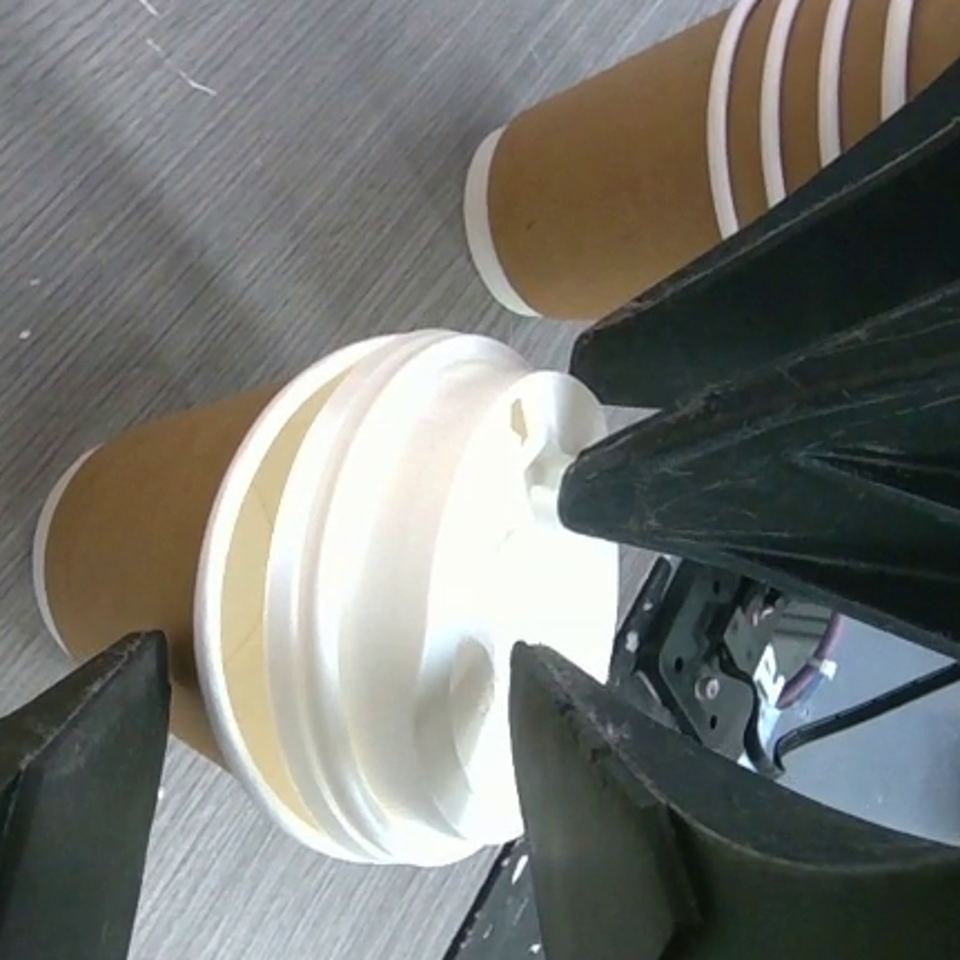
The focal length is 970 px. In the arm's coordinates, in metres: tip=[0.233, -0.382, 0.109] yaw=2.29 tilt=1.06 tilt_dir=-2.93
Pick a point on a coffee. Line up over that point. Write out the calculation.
Coffee: at (390, 600)
Going straight down, the gripper lands at: (335, 655)
Error right in the picture ≈ -0.004 m
Error up in the picture ≈ 0.010 m
Picture right, in the arm's axes = (cos(yaw), sin(yaw)) = (cos(2.29), sin(2.29)) = (-0.659, 0.752)
Picture up, in the arm's axes = (-sin(yaw), cos(yaw)) = (-0.752, -0.659)
Move = error right × picture right + error up × picture up = -0.004 × (-0.659, 0.752) + 0.010 × (-0.752, -0.659) = (-0.005, -0.010) m
Goal = tip + move = (0.233, -0.382) + (-0.005, -0.010) = (0.228, -0.392) m
Length of the move = √((-0.005)² + (-0.010)²) = 0.011 m
Lined up already (within 0.02 m)? 0.011 < 0.02, so yes
